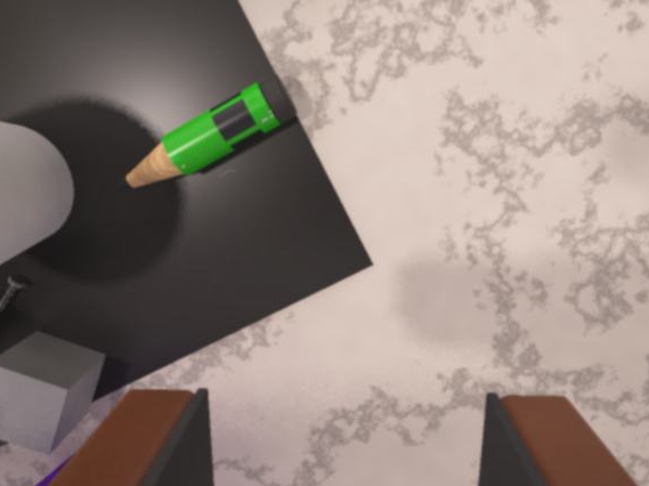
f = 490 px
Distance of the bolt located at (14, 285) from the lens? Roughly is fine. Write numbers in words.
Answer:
twenty-three centimetres
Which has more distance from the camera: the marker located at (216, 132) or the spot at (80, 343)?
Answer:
the spot at (80, 343)
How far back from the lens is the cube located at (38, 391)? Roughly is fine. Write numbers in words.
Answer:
twenty-one centimetres
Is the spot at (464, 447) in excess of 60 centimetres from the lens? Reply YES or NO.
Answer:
NO
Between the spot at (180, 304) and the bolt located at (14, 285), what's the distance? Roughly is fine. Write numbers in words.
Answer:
seven centimetres
